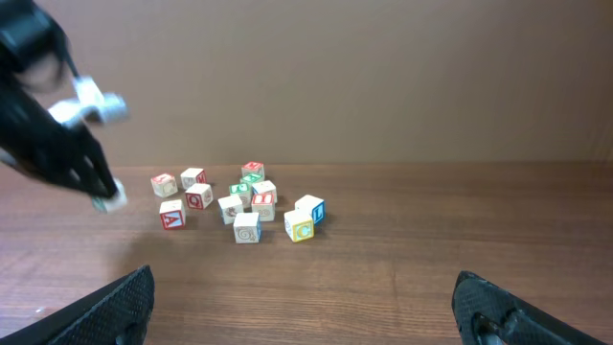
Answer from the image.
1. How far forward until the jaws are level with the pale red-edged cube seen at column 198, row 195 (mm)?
355 mm forward.
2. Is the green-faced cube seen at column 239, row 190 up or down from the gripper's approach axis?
For pointing at the green-faced cube seen at column 239, row 190, the required vertical shift in the gripper's frame is down.
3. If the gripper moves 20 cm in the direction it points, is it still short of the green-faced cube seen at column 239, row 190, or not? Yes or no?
Yes.
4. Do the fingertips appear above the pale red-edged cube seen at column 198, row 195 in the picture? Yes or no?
No.
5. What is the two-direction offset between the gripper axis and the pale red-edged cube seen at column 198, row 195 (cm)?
Shift 16.7 cm to the left and 16.4 cm down.
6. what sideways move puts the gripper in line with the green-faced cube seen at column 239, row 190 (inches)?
Probably 4.0 in to the left.
